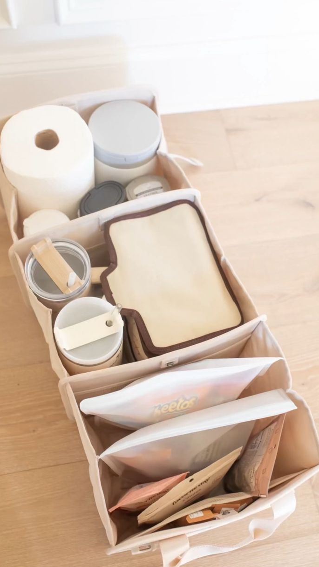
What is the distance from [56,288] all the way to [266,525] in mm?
449

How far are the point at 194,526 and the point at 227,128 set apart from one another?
0.93 m

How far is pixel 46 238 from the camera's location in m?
0.80

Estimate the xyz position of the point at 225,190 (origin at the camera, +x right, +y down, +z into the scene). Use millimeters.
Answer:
(149, -212, 1212)

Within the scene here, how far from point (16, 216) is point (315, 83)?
864 mm

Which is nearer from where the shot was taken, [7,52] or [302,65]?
[7,52]

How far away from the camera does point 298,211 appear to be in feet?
3.96

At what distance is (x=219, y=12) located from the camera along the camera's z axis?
3.57ft

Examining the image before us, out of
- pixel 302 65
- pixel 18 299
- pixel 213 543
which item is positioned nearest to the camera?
pixel 213 543

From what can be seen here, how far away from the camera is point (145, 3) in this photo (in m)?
1.02

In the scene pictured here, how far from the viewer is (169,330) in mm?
766

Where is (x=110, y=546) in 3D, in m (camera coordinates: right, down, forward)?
(-0.08, 0.43, 0.88)

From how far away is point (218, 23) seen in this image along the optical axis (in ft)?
3.66

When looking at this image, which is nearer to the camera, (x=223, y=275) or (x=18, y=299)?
(x=223, y=275)

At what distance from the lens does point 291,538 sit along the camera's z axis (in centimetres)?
91

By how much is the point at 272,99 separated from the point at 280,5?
0.83 ft

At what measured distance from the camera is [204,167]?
48.5 inches

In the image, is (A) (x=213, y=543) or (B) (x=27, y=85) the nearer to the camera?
(A) (x=213, y=543)

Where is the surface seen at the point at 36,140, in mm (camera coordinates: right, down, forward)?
(-206, -239, 887)

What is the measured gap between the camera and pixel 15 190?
0.86m

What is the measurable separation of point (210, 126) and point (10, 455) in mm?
859

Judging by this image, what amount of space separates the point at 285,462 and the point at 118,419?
25cm

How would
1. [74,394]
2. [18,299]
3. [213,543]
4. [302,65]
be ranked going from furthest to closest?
[302,65] > [18,299] > [213,543] > [74,394]
